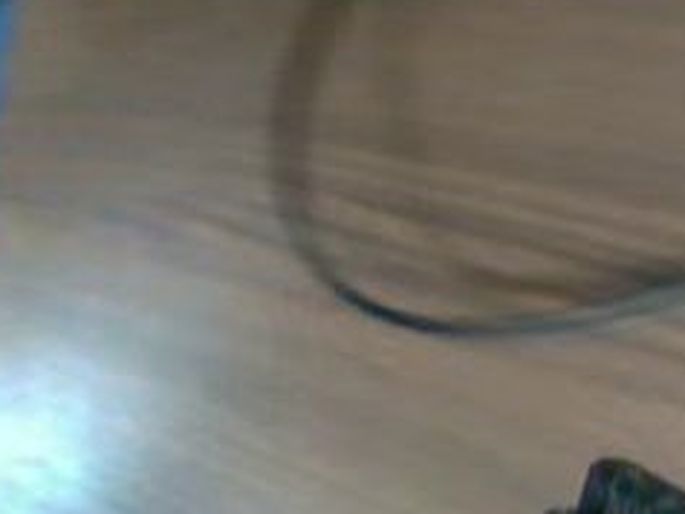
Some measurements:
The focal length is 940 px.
Could you estimate how far point <197, 399> is from the camera? 33.7 cm
What's the depth to point <495, 353>? 28.8 cm
How far does the camera sit from point <617, 307>? 27.2 cm
